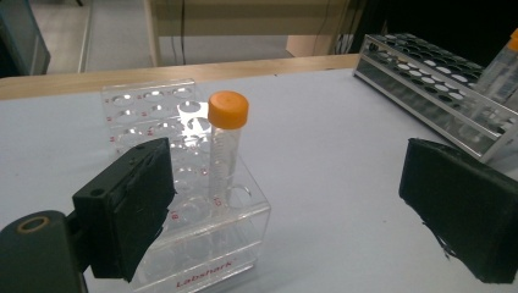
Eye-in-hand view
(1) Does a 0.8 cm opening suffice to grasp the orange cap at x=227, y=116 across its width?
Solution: nope
